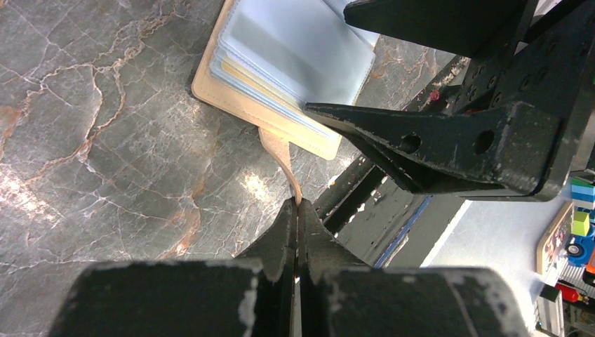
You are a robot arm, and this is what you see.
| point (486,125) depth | 9 centimeters. |
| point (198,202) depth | 16 centimeters. |
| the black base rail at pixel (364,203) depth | 24 centimeters. |
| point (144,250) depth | 15 centimeters. |
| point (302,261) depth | 8 centimeters. |
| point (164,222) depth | 16 centimeters. |
